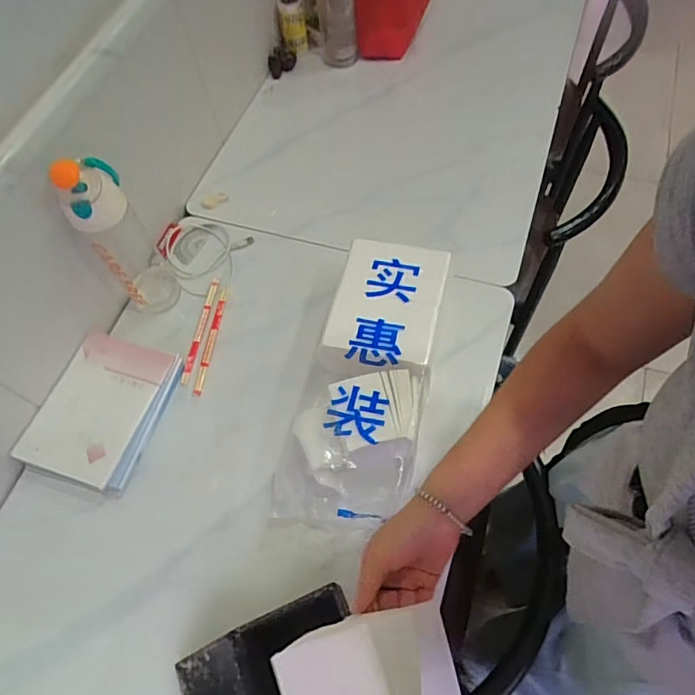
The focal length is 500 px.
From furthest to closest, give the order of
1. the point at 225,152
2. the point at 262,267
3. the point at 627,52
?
the point at 627,52 → the point at 225,152 → the point at 262,267

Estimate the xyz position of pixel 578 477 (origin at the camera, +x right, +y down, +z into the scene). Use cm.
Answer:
(24.7, 14.0, 51.5)

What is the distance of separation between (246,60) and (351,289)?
1.876ft

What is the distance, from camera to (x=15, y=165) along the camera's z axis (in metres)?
0.579

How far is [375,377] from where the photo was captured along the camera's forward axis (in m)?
0.634

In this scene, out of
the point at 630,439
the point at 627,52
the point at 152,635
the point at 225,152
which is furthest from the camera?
the point at 627,52

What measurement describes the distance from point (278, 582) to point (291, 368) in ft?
1.014

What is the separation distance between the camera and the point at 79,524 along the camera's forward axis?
2.150ft

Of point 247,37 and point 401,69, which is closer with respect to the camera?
point 247,37

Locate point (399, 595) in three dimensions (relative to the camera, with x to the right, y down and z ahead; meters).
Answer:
(0.049, 0.230, 0.441)

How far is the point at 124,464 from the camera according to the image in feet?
2.190

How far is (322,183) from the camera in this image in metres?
0.996

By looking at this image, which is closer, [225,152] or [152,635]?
[152,635]

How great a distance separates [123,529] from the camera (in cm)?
63.9

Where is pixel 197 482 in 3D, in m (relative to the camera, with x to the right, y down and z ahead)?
(-0.201, 0.184, 0.664)

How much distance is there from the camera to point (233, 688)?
1.603 feet

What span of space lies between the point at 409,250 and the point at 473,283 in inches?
5.33

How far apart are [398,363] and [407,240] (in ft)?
1.128

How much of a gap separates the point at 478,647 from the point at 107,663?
741 mm

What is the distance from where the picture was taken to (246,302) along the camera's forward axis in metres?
0.811

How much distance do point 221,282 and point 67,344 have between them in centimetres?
24.2

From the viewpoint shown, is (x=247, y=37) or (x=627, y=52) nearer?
(x=247, y=37)

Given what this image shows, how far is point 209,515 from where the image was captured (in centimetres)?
64.0
